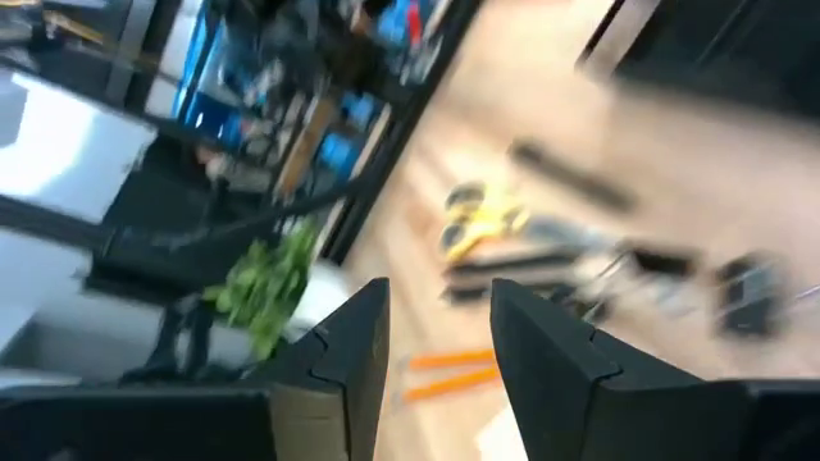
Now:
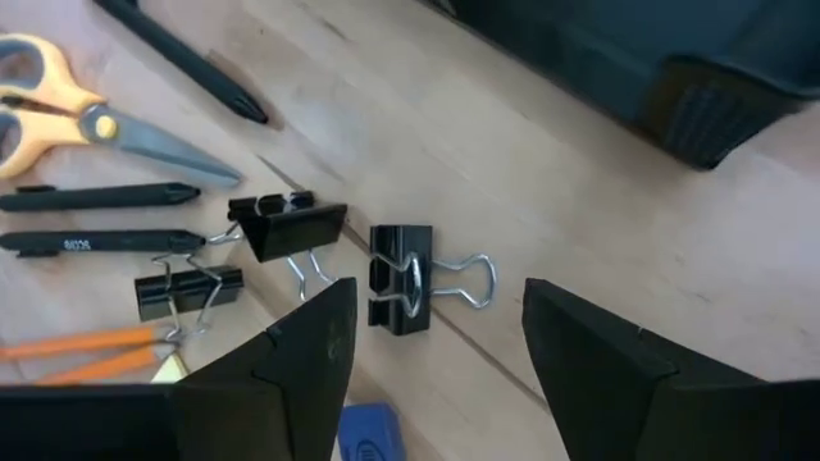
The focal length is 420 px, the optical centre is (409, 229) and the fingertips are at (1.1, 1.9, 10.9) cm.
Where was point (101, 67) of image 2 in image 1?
[517, 191]
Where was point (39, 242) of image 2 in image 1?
[466, 294]
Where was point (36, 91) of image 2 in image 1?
[477, 210]
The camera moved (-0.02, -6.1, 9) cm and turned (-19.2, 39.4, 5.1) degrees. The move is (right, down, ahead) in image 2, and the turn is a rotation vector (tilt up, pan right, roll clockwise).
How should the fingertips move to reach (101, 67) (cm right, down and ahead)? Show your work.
In image 1: (517, 191)
Lens distortion: small
With the camera's turn undone = (517, 191) rotated by (19.2, -39.4, -5.1) degrees = (194, 27)
Parallax in x = 194 - 101 = 93 px
Pixels from centre = 194 - 409 = -215 px
Depth = (focal length × move right - pixels from centre × move ahead) / parallax = (420 × (-0.02) - (-215) × 9) / 93 = (-8.4 - (-1935)) / 93 = 1926.6 / 93 = 20.7 cm
Right of the camera ≈ -15.4 cm
Down from the camera ≈ -8.2 cm
Offset = (right, down, depth) - fingertips = (-15.4, -8.2, 20.7) - (1.1, 1.9, 10.9) = (-16.5, -10.1, 9.8) cm
Between the fingers? no
